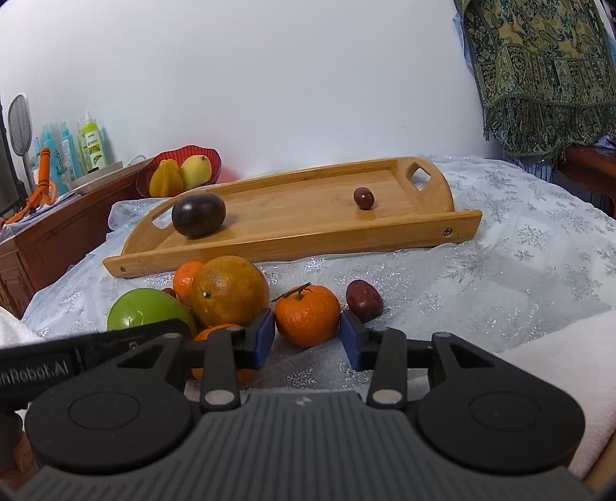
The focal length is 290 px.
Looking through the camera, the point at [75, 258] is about 0.43 m away.
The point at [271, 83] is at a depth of 0.66 m.
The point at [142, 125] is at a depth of 0.73 m.
